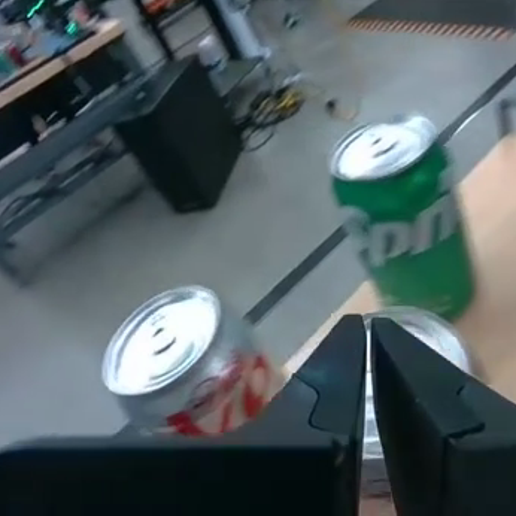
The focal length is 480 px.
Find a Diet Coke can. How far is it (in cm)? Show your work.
Position in the image: (191, 376)
Edge pixels: (125, 411), (248, 327)
Span in pixels = sqrt((248 - 125)**2 + (411 - 327)**2) = 149 px
Actual span ~ 5.9 cm
Depth = focal length * actual span / span in pixels = 480 * 5.9 / 149 = 19.0 cm
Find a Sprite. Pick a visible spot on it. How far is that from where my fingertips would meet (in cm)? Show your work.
Where the fingertips would meet: pixel (368, 336), depth ~ 11.0 cm
Sprite: pixel (394, 178), depth ~ 23.0 cm
Forward = object depth - fingertip depth = 23.0 - 11.0 = 12.0 cm
Right of the fingertips ~ 2.4 cm
Down from the fingertips ~ -5.4 cm
Distance = sqrt(forward**2 + right**2 + down**2) = sqrt(12.0**2 + 2.4**2 + (-5.4)**2) = 13.4 cm
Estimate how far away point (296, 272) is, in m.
1.844
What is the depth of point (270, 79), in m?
3.186
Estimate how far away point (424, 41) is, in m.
2.812
